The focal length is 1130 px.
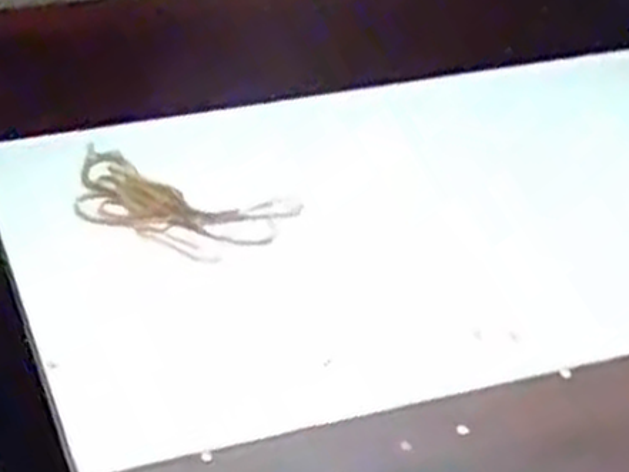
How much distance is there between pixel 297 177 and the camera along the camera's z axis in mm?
854

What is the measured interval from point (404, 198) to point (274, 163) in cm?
12.0

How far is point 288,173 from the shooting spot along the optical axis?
851mm

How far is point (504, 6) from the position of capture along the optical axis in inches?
41.57

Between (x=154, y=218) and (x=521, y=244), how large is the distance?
0.392 metres

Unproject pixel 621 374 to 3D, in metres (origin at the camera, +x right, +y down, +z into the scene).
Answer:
(0.160, 0.073, 0.623)

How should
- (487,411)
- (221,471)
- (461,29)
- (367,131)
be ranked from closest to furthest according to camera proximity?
1. (221,471)
2. (487,411)
3. (367,131)
4. (461,29)

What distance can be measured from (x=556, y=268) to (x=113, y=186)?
0.434 meters

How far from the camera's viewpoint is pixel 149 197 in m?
0.681

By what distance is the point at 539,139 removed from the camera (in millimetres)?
927

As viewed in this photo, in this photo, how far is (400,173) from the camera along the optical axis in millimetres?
895

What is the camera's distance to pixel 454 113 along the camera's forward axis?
88.8cm

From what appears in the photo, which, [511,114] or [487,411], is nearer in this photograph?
[487,411]

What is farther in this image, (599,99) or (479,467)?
(599,99)

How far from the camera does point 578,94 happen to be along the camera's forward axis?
0.923m

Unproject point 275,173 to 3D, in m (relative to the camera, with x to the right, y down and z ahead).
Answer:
(-0.029, -0.047, 0.848)

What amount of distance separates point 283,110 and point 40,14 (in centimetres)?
24.7

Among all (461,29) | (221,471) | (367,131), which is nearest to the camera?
(221,471)

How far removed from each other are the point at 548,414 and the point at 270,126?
318 mm

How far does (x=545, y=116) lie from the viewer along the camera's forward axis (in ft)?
3.016

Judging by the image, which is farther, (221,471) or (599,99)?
(599,99)

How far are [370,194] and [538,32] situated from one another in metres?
0.288

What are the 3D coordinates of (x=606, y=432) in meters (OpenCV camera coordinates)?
(0.144, 0.097, 0.587)
